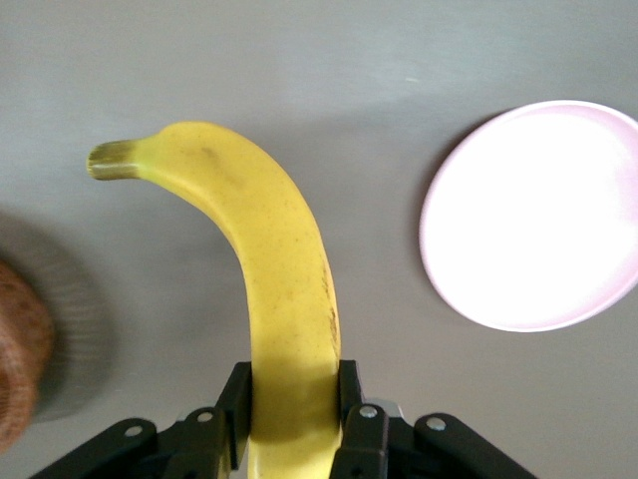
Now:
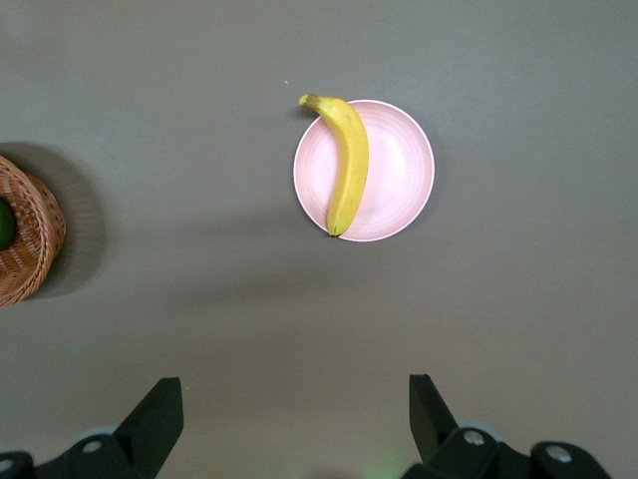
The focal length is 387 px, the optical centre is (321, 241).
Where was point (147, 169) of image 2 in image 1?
[173, 236]
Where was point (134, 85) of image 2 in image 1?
[139, 99]
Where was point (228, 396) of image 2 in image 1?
out of view
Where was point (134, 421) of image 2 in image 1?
on the gripper
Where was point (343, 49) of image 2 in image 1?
[518, 18]
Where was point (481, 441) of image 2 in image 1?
on the gripper
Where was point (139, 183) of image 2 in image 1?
[162, 258]
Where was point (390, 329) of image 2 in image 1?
[553, 442]
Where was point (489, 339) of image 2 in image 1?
out of view
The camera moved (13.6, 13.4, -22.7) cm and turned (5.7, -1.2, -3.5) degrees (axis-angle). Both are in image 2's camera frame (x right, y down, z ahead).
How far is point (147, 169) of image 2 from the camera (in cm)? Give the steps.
In image 1: (173, 236)
Lens distortion: small
Corrected for the turn = (173, 236) rotated by (-5.7, 1.2, 3.5) degrees = (181, 266)
Parallax in y = 266 - 169 = 97 px
Pixels from centre = 266 - 241 = 25 px
Depth = (focal length · move down - pixels from centre · move ahead) / parallax = (387 · 13.4 - 25 · (-22.7)) / 97 = (5185.8 - (-567.5)) / 97 = 5753.3 / 97 = 59.3 cm
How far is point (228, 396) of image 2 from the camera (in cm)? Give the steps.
In image 1: out of view, so can't triangulate
Depth ≈ 66.1 cm
